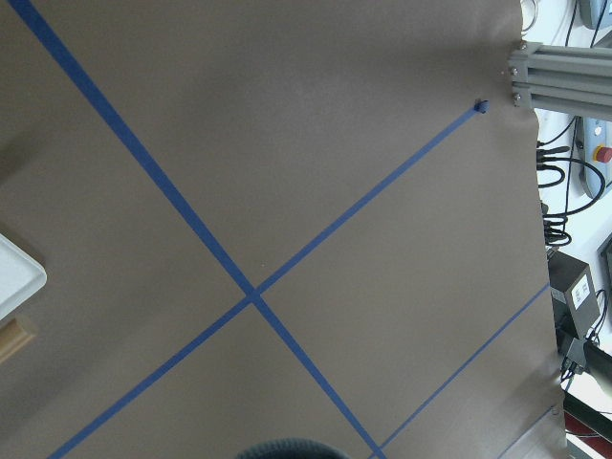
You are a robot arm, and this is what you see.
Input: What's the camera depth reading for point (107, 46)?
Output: That's 290 mm.
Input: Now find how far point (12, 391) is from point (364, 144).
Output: About 364 mm, straight-line.
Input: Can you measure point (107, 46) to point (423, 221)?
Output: ~369 mm
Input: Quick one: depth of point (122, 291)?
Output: I'd say 359 mm.
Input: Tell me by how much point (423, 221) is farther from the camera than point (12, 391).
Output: Estimated 179 mm.
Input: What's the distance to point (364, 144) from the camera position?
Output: Around 433 mm.
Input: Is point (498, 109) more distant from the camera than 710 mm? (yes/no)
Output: no
